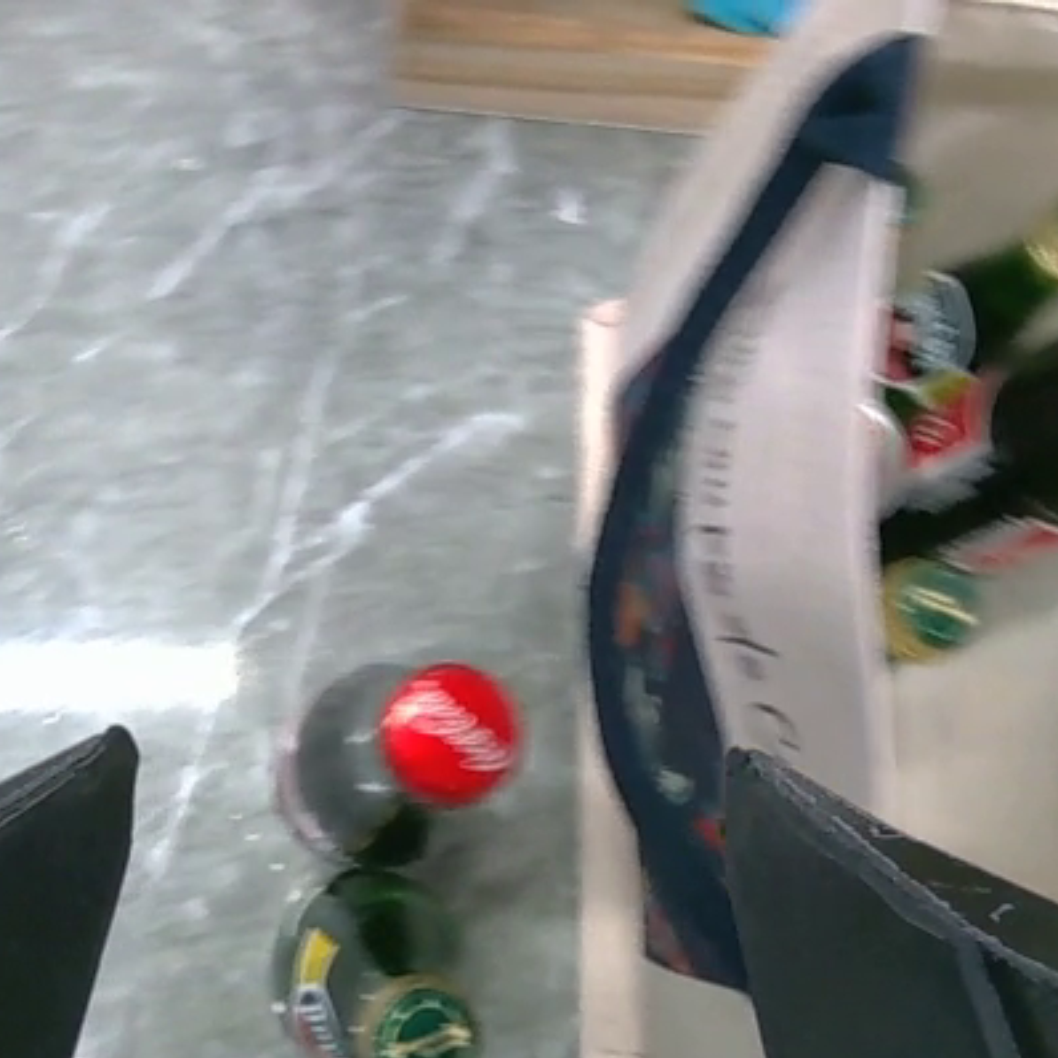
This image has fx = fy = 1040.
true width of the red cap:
1.0 inches
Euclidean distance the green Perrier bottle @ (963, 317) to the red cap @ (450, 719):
10.9 inches
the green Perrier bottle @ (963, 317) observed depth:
14.2 inches
